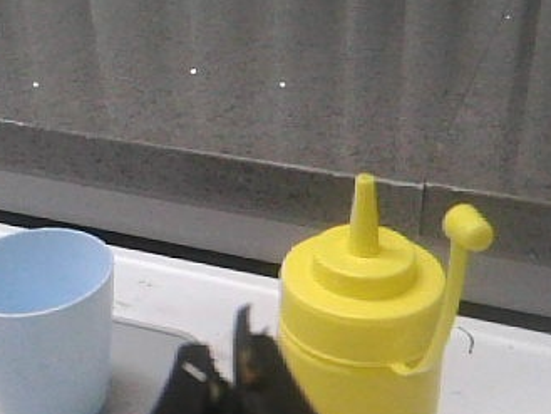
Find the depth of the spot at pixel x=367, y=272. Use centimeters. 29.3 centimeters.
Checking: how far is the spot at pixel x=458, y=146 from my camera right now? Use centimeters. 58.7 centimeters.
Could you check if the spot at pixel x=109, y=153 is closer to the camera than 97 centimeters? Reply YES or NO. YES.
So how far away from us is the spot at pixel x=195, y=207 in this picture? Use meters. 0.605 meters.
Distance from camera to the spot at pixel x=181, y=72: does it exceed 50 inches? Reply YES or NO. NO.
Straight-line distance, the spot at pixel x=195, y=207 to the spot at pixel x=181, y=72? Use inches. 6.8 inches.
